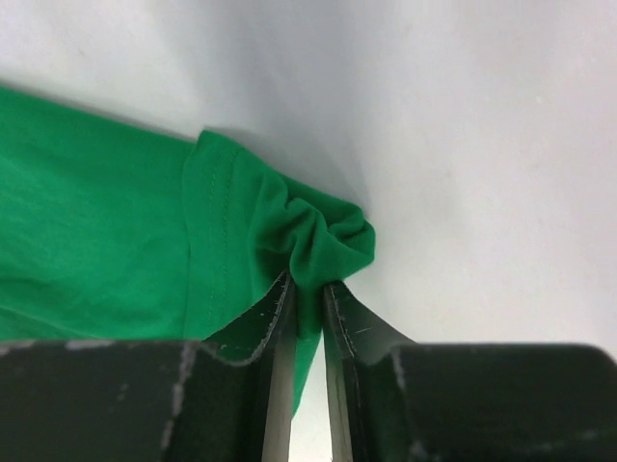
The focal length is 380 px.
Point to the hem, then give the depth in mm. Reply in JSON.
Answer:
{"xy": [317, 236], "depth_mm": 141}

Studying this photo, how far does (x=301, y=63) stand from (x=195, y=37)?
0.038 metres

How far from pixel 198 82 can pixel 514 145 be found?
113mm

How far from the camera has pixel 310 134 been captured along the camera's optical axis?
0.138m

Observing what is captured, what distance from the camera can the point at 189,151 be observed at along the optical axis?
5.84 inches

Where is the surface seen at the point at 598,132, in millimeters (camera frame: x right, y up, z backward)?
(91, 32, -119)

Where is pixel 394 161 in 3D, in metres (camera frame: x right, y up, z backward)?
(0.030, 0.026, -0.137)

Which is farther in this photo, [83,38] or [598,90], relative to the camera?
[83,38]

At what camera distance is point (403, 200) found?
0.476 feet

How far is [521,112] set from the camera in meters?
0.120

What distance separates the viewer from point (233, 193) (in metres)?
0.152

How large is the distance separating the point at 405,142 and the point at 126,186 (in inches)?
4.49

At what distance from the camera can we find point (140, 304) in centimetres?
19.8

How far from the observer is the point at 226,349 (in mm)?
72

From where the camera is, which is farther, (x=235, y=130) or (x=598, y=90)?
(x=235, y=130)

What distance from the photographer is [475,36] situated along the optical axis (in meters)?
0.111

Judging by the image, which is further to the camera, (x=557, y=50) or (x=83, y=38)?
(x=83, y=38)

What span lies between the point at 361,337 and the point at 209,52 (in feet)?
0.356
